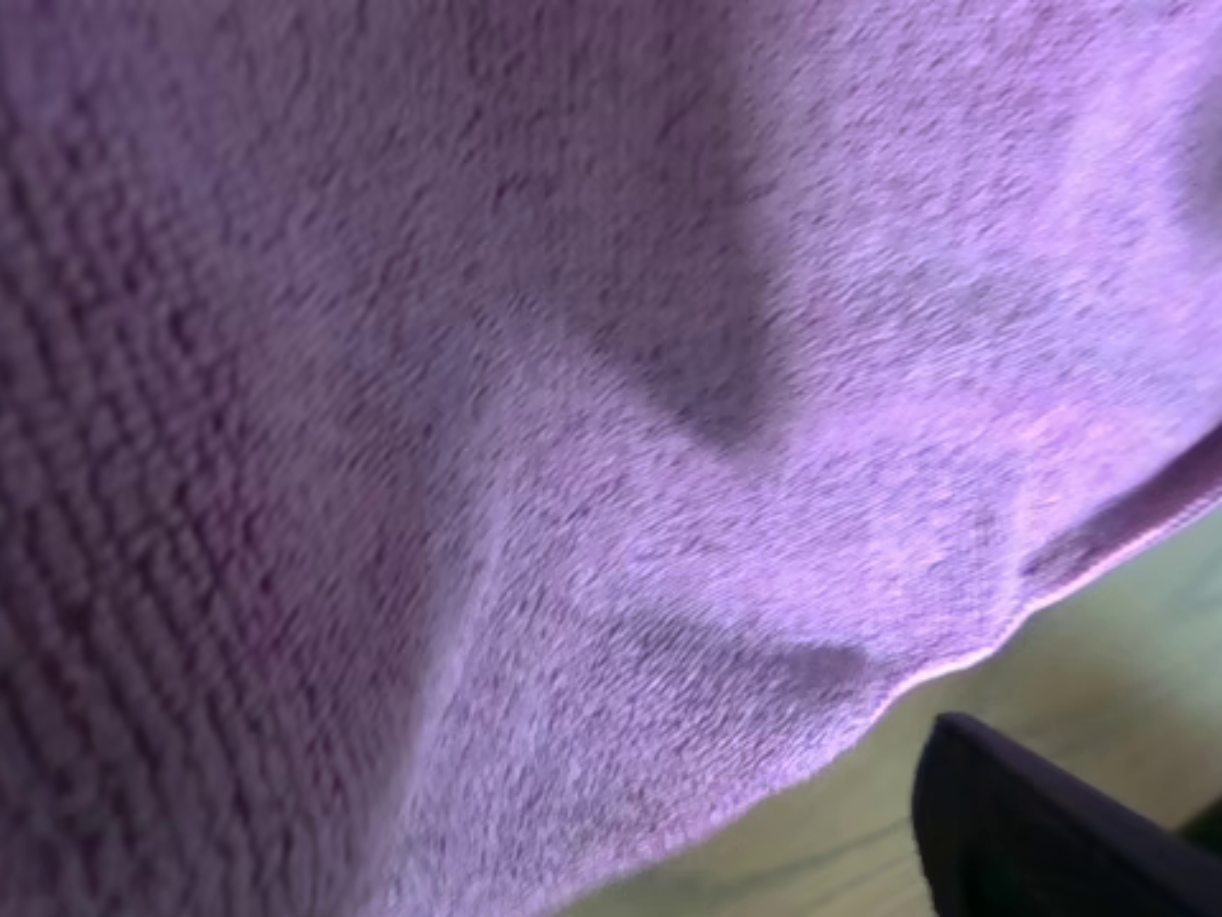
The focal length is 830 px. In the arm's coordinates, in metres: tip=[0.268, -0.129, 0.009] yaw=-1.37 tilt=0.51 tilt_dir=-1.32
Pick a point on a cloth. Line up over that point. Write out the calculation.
Cloth: at (439, 396)
Where the gripper would land: (465, 649)
Error right in the picture ≈ -0.003 m
Error up in the picture ≈ 0.037 m
Picture right, in the arm's axes = (cos(yaw), sin(yaw)) = (cos(-1.37), sin(-1.37)) = (0.199, -0.980)
Picture up, in the arm's axes = (-sin(yaw), cos(yaw)) = (0.980, 0.199)
Move = error right × picture right + error up × picture up = -0.003 × (0.199, -0.980) + 0.037 × (0.980, 0.199) = (0.036, 0.010) m
Target = tip + move = (0.268, -0.129) + (0.036, 0.010) = (0.304, -0.119) m
Distance to move = √(0.036² + 0.010²) = 0.037 m
Lined up to begin with (within 0.02 m)? 0.037 ≥ 0.02, so no
